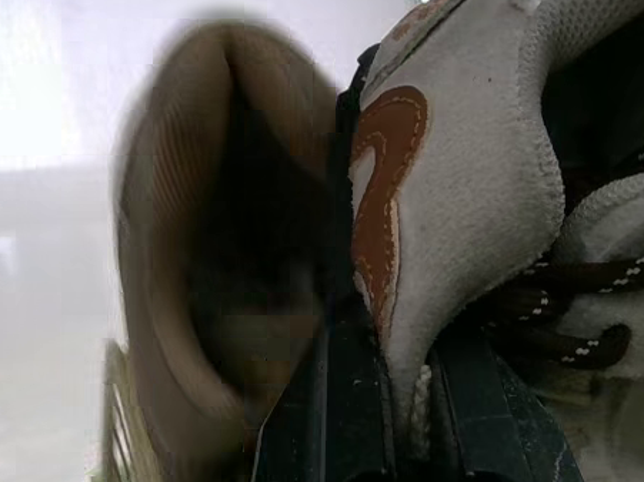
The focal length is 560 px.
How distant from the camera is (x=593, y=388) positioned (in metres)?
0.08

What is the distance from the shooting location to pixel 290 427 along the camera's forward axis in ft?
0.21

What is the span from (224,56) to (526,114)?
6.3cm

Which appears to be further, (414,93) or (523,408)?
(414,93)

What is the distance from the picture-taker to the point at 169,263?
11.1cm

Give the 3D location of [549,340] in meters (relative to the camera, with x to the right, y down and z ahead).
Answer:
(0.031, 0.013, 0.074)

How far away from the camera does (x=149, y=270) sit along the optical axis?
0.360 feet

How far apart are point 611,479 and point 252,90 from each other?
0.09 meters

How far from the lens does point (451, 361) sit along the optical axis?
0.07 meters

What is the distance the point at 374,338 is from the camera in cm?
7.3

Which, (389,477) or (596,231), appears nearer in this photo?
(389,477)

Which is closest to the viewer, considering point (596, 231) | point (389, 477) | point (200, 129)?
point (389, 477)

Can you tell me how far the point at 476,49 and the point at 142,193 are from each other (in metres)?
0.07

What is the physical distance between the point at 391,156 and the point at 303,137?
0.04 metres

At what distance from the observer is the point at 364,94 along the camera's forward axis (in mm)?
103

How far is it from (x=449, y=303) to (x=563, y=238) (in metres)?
0.02

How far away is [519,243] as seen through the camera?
0.217 ft

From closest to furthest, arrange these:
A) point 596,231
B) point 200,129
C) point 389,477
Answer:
point 389,477 < point 596,231 < point 200,129

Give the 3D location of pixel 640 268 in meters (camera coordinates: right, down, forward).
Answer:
(0.042, 0.004, 0.073)

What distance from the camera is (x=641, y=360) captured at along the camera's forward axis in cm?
7.6

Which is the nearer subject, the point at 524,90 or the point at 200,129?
the point at 524,90

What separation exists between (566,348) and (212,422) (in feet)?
0.22

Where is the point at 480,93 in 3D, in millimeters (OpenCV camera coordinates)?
(21, -19, 73)
